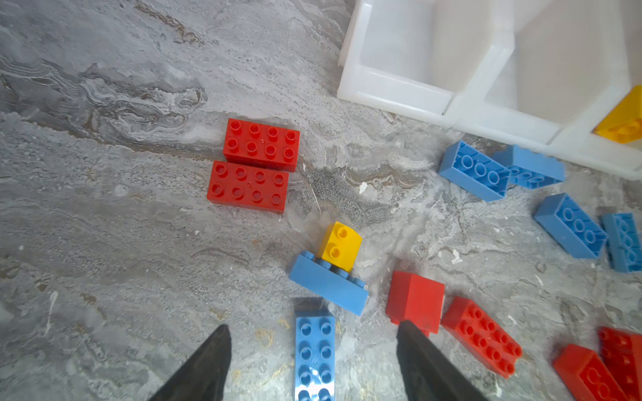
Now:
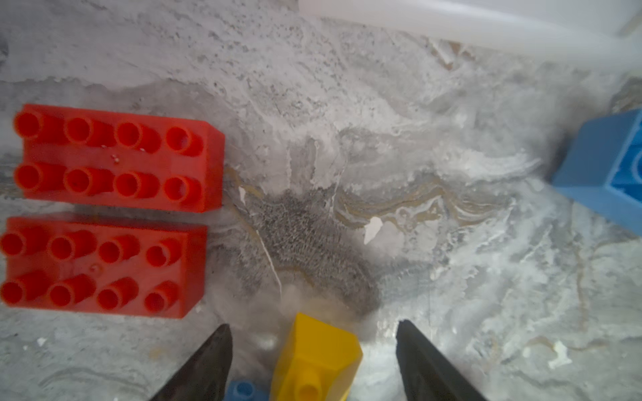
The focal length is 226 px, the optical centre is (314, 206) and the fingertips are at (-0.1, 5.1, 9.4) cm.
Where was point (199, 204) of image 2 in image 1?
[294, 162]
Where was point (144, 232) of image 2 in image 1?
[272, 171]
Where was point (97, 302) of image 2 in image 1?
[251, 198]
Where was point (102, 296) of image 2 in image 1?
[253, 196]
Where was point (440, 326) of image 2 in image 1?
[397, 237]
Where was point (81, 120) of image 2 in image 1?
[255, 125]
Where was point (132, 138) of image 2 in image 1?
[273, 134]
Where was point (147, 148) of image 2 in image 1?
[278, 138]
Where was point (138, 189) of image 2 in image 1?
[273, 153]
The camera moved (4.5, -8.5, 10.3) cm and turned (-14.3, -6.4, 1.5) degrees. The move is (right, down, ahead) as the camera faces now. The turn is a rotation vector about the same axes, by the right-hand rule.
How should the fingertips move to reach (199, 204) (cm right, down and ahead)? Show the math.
In image 1: (294, 162)
Lens distortion: small
With the camera's turn undone = (294, 162) rotated by (14.3, 6.4, -1.5) degrees = (317, 100)
Parallax in x = 317 - 199 = 118 px
Pixels from centre = 317 - 314 = 3 px
Depth = (focal length · move right - pixels from centre · move ahead) / parallax = (226 · 4.5 - 3 · 10.3) / 118 = (1017 - 30.9) / 118 = 986.1 / 118 = 8.4 cm
Right of the camera = (x - centre x) · depth / focal length = (199 - 314) · 8.4 / 226 = -4.3 cm
Down from the camera = (y - centre y) · depth / focal length = (204 - 206) · 8.4 / 226 = -0.1 cm
From the fingertips = (right, down, depth) - fingertips = (-4.3, -0.1, 8.4) - (-0.1, 5.1, 9.4) = (-4.2, -5.2, -1.0) cm
Would closing now pinch that exact spot? no
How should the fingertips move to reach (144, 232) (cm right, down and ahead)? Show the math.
In image 1: (272, 171)
Lens distortion: small
With the camera's turn undone = (272, 171) rotated by (14.3, 6.4, -1.5) degrees = (294, 111)
Parallax in x = 294 - 144 = 150 px
Pixels from centre = 294 - 314 = -20 px
Depth = (focal length · move right - pixels from centre · move ahead) / parallax = (226 · 4.5 - (-20) · 10.3) / 150 = (1017 - (-206)) / 150 = 1223 / 150 = 8.2 cm
Right of the camera = (x - centre x) · depth / focal length = (144 - 314) · 8.2 / 226 = -6.2 cm
Down from the camera = (y - centre y) · depth / focal length = (232 - 206) · 8.2 / 226 = 0.9 cm
From the fingertips = (right, down, depth) - fingertips = (-6.2, 0.9, 8.2) - (-0.1, 5.1, 9.4) = (-6.1, -4.2, -1.2) cm
Would closing now pinch that exact spot? no
